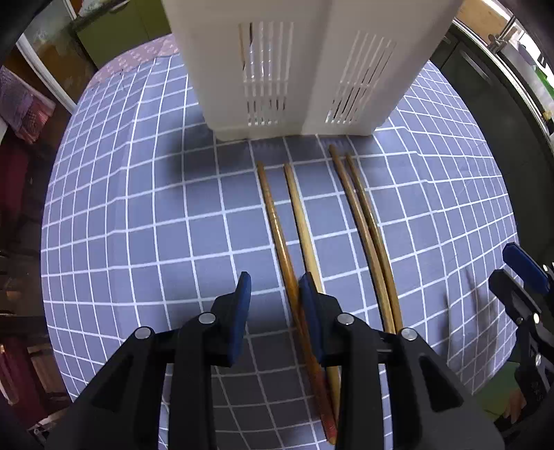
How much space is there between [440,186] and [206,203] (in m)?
0.201

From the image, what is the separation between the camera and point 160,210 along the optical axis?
13.7 centimetres

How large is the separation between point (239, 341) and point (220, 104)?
124 mm

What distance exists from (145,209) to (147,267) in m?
0.043

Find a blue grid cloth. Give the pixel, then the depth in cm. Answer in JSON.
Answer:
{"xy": [139, 225], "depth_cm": 13.5}

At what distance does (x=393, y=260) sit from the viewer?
0.439ft

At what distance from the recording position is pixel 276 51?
0.075 metres

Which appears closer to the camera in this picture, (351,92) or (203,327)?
(203,327)

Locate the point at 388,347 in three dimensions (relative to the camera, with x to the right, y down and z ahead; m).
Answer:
(0.044, 0.047, 0.064)

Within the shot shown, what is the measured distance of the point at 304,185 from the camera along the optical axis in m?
0.144

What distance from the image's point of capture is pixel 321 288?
0.128 metres

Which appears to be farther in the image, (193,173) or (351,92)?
(193,173)

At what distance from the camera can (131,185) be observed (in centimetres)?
14.2

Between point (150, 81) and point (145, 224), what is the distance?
0.177 meters

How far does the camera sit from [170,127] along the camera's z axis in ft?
0.507

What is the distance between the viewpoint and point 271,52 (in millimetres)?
75

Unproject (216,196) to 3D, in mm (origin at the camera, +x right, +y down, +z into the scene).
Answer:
(-40, -21, 141)

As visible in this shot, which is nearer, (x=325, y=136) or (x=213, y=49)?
(x=213, y=49)
